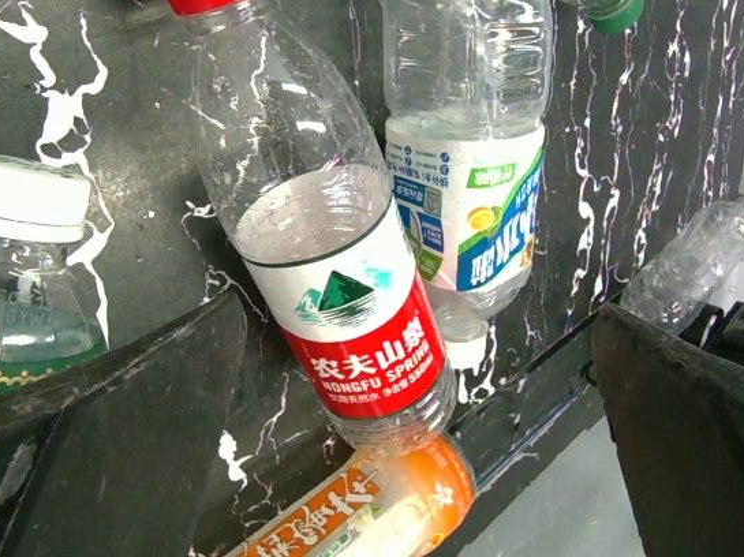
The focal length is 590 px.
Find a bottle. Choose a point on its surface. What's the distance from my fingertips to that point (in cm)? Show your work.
Where the fingertips would meet: pixel (414, 309), depth ≈ 14.9 cm
Bottle: pixel (298, 182), depth ≈ 18.9 cm
Forward = object depth - fingertip depth = 18.9 - 14.9 = 4.0 cm
Right of the fingertips ≈ -3.8 cm
Down from the fingertips ≈ -3.6 cm
Distance = √(forward² + right² + down²) = √(4.0² + (-3.8)² + (-3.6)²) = 6.6 cm
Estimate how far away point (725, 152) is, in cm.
66.5
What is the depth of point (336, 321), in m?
0.218
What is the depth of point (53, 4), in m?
0.176
